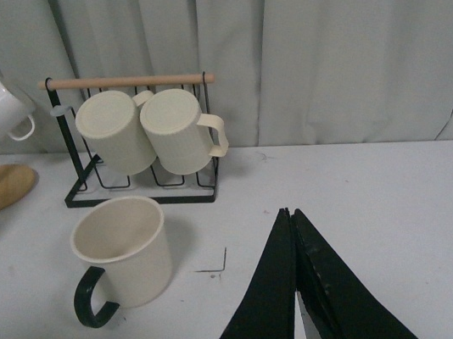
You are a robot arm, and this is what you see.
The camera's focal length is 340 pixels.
Suppose the image is cut down the middle and the two halves trade places. Would the cup then sit in the right-hand half? Answer: yes
If this photo were cut into a left photo and a right photo, which one, right or left, would the cup mostly be missing from? Answer: right
